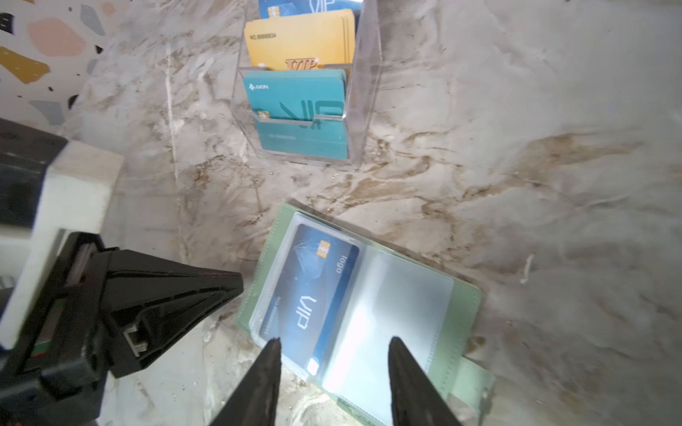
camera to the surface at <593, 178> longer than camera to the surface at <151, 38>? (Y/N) N
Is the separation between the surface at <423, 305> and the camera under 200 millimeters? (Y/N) Y
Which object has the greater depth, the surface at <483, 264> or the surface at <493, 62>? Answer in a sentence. The surface at <493, 62> is deeper.
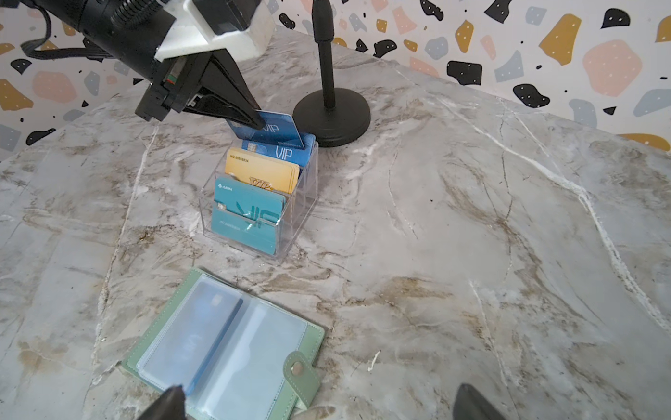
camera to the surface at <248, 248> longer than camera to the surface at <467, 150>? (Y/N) N
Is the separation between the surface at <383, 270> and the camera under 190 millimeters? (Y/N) N
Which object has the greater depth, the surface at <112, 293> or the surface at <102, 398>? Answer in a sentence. The surface at <112, 293> is deeper.
